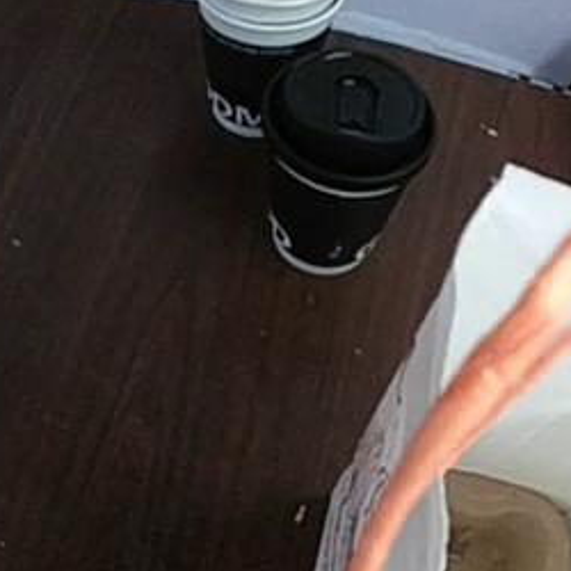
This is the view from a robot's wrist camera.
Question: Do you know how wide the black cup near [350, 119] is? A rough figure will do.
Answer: 7 centimetres.

